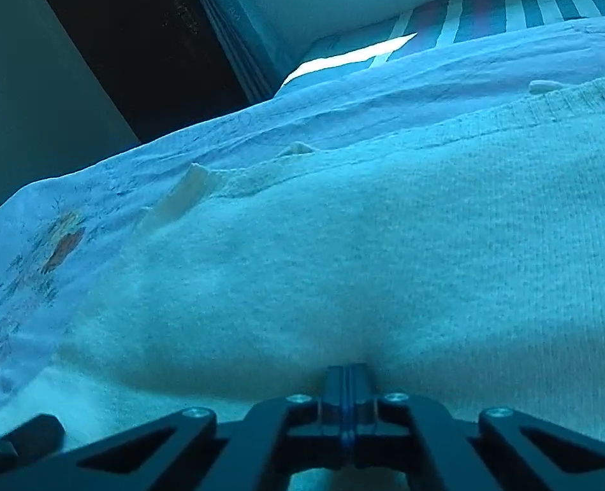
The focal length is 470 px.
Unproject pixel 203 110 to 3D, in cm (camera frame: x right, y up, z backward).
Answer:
(-50.9, 67.9, -230.5)

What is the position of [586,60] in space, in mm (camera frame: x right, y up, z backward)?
(170, 117, -238)

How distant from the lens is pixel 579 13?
968 millimetres

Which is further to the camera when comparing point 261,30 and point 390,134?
point 261,30

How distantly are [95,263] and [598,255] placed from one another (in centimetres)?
36.2

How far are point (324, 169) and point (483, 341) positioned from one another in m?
0.153

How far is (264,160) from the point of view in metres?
0.341

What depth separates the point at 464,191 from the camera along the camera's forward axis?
0.186 m

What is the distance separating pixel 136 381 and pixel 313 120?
0.230m

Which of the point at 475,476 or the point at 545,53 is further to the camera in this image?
the point at 545,53

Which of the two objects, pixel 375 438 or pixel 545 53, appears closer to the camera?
pixel 375 438

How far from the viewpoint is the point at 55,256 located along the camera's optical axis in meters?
0.454

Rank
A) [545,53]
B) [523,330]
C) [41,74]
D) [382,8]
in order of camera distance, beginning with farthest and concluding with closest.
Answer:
1. [41,74]
2. [382,8]
3. [545,53]
4. [523,330]

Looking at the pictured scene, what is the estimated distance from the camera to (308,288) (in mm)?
189

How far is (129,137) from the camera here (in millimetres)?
2594

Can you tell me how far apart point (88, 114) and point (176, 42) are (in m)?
0.709

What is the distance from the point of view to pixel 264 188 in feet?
0.927

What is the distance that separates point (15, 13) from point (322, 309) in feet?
8.915

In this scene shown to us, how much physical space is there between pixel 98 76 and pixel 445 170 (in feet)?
8.723

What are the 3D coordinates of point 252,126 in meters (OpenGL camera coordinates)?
(-0.045, 0.105, -0.412)

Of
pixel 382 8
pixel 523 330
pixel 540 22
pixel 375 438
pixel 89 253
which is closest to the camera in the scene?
pixel 375 438

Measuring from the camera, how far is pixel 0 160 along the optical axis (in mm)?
1993

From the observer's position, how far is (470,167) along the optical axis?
0.635 feet
